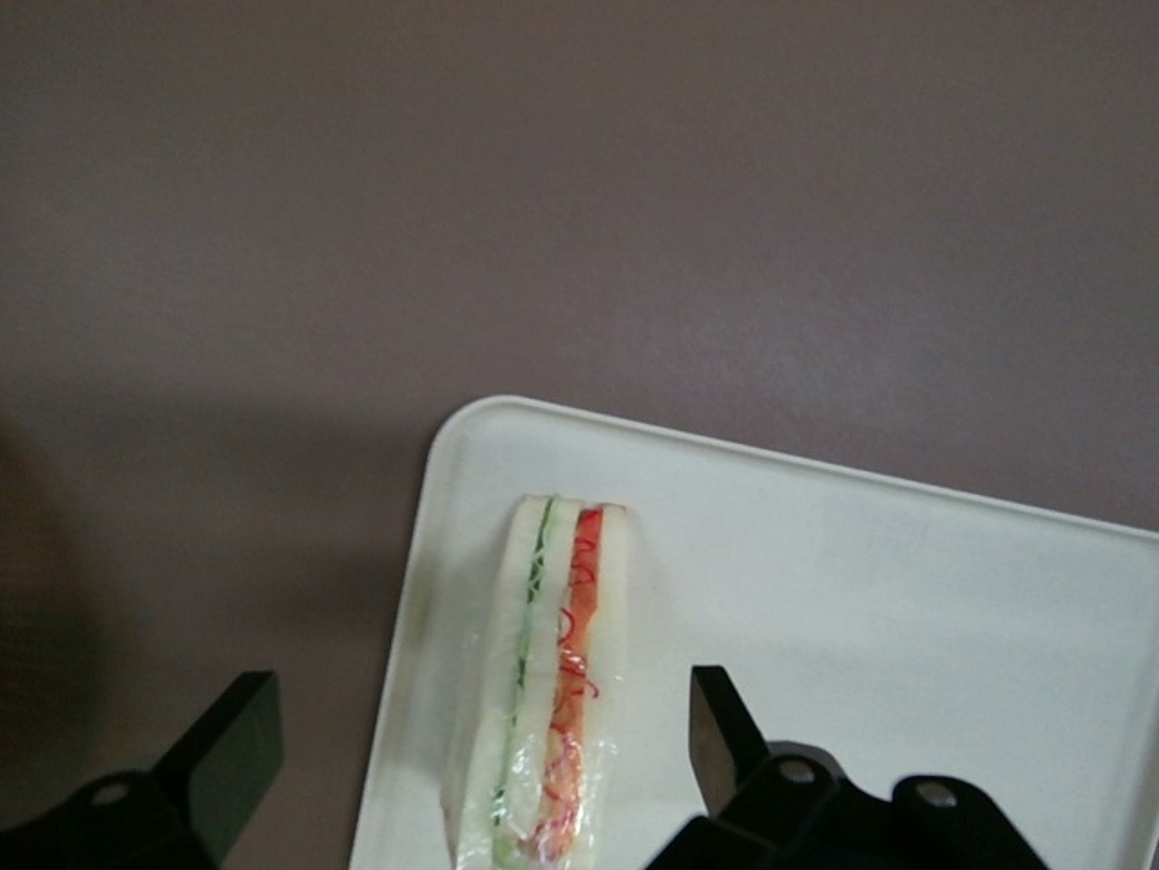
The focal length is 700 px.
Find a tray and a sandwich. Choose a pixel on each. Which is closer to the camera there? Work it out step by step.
Tray: at (871, 618), depth ~ 32.8 cm
Sandwich: at (544, 698), depth ~ 26.0 cm
Comparison: 26.0 < 32.8
Answer: sandwich
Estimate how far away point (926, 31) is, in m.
0.312
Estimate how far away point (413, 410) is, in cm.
31.3
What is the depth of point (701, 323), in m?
0.316
